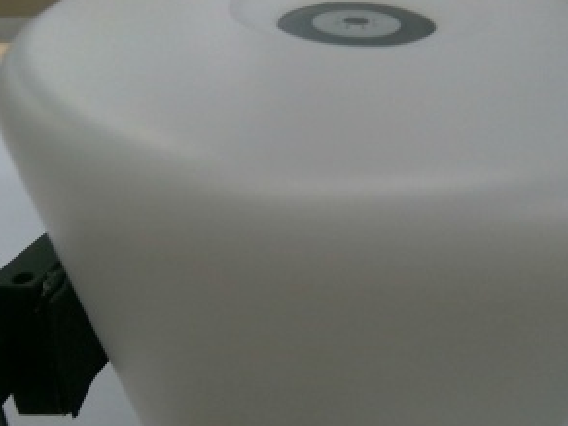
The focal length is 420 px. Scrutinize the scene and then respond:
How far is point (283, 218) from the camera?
0.047 meters

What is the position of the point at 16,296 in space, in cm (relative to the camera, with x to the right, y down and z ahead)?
(-4.4, 1.4, 6.9)

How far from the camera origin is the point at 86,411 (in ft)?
0.499

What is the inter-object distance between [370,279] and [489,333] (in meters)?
0.018

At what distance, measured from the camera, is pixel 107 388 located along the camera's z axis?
159 mm

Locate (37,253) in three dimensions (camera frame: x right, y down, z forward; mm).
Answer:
(-45, 8, 77)

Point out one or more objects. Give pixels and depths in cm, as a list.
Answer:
- cup [353,214]: 4.7 cm

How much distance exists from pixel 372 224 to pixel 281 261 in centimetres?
1.1

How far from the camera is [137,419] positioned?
15.4cm

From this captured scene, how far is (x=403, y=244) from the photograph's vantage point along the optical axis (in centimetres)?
4.7

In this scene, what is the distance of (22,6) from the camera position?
131.1cm

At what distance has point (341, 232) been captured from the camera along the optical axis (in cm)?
4.7

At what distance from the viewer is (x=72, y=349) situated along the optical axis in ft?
0.249
